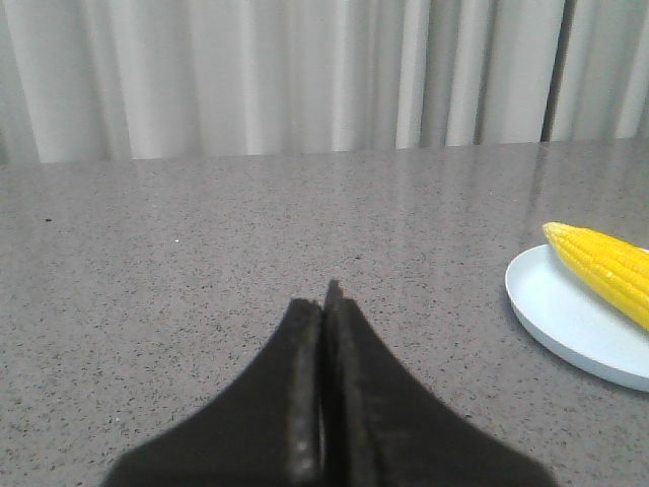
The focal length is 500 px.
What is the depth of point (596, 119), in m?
0.842
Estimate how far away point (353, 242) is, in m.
0.510
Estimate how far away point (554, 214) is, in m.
0.569
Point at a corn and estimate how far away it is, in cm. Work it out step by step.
Pixel: (606, 263)
Endpoints: (590, 286), (622, 241)
Span in the image = √((622 - 590)² + (286 - 241)²) = 55 px
True span ≈ 4.5 cm
Distance = focal length · true span / span in the image = 500 · 4.5 / 55 = 40.9 cm
